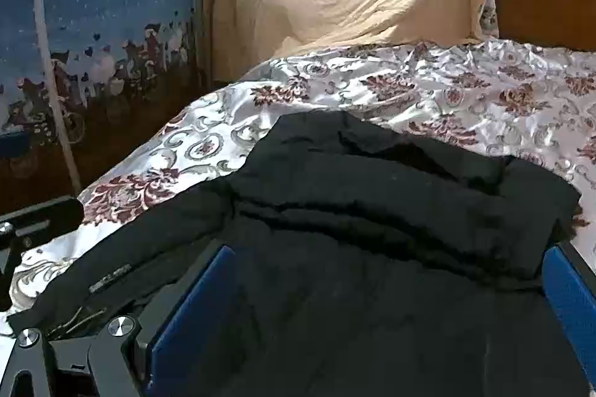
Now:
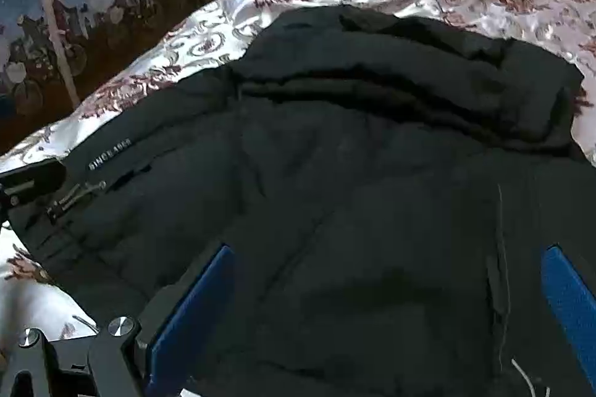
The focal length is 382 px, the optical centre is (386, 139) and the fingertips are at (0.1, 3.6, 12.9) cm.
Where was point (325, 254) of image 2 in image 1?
out of view
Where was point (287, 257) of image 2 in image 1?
out of view
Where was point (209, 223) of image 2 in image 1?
[209, 378]
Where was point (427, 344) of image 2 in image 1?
out of view
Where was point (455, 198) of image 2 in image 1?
[444, 354]
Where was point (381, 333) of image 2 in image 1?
out of view
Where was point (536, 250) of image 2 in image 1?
out of view
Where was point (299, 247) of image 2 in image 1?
out of view
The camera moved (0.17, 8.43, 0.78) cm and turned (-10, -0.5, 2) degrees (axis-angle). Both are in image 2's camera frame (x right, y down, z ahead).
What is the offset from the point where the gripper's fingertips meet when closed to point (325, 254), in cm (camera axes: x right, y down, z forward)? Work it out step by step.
In image 1: out of view, so can't triangulate
Depth by eye ≈ 25.0 cm
Right of the camera ≈ -4.1 cm
Down from the camera ≈ 7.9 cm
From the fingertips = (right, down, depth) − fingertips = (-4.1, 7.9, 25.0) − (0.1, 3.6, 12.9) = (-4.2, 4.3, 12.1) cm
If I closed now, would that point be between the fingertips? no
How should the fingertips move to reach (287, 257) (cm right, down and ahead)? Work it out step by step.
In image 1: out of view, so can't triangulate
Depth by eye ≈ 24.8 cm
Right of the camera ≈ -6.8 cm
Down from the camera ≈ 8.2 cm
From the fingertips = (right, down, depth) − fingertips = (-6.8, 8.2, 24.8) − (0.1, 3.6, 12.9) = (-6.9, 4.6, 11.9) cm
If I closed now, would that point be between the fingertips? no
